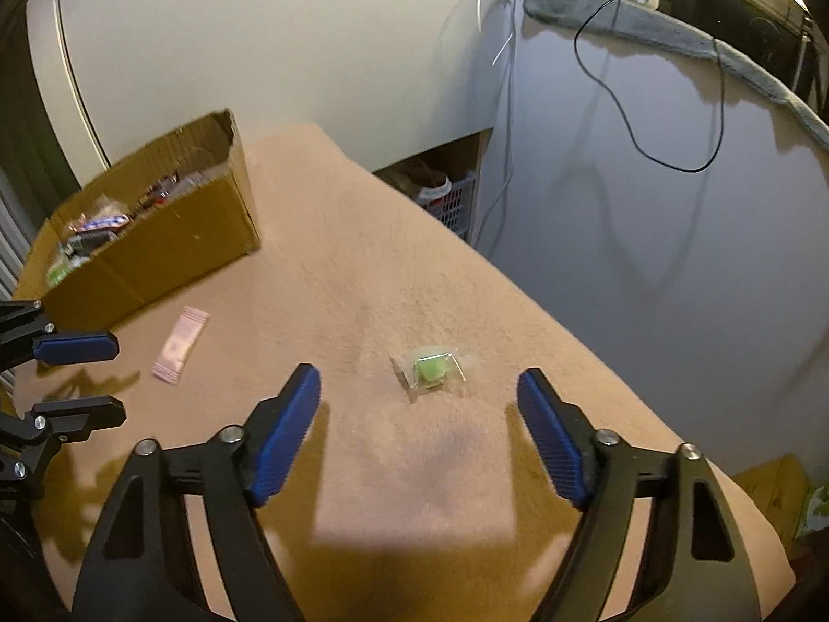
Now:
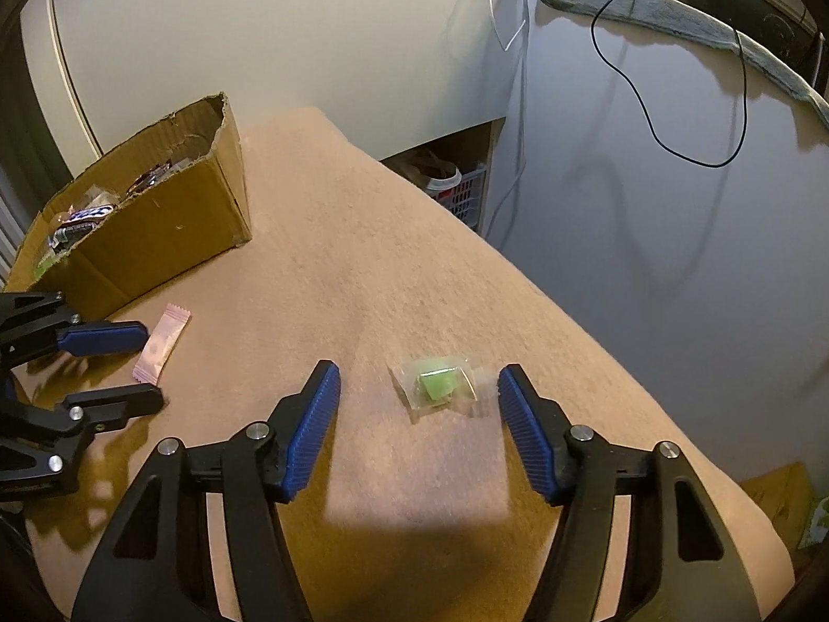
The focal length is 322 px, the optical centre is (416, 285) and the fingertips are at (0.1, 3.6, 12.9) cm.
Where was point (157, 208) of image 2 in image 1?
[177, 219]
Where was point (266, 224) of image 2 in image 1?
[274, 234]
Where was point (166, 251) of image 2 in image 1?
[182, 259]
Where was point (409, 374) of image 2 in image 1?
[408, 361]
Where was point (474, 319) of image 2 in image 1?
[463, 316]
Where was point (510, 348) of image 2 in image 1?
[495, 341]
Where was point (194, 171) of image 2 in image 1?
[213, 187]
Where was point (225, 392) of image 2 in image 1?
[242, 388]
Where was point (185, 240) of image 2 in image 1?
[201, 249]
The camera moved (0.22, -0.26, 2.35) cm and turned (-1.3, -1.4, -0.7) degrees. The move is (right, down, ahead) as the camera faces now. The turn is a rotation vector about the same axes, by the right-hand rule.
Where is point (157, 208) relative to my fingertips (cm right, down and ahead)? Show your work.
Match in image 1: (177, 219)
Lens distortion: too large to triangulate
Depth ~ 12.6 cm
Right of the camera ~ -13.8 cm
Down from the camera ~ -4.1 cm
From the fingertips = (right, down, depth) - fingertips = (-13.8, -4.1, 12.6) - (0.1, 3.6, 12.9) = (-13.9, -7.7, -0.3) cm
Between the fingers? no
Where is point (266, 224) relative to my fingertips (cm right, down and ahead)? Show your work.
Match in image 1: (274, 234)
Lens distortion: too large to triangulate
Depth ~ 18.5 cm
Right of the camera ~ -9.5 cm
Down from the camera ~ -3.8 cm
From the fingertips = (right, down, depth) - fingertips = (-9.5, -3.8, 18.5) - (0.1, 3.6, 12.9) = (-9.6, -7.4, 5.6) cm
Between the fingers? no
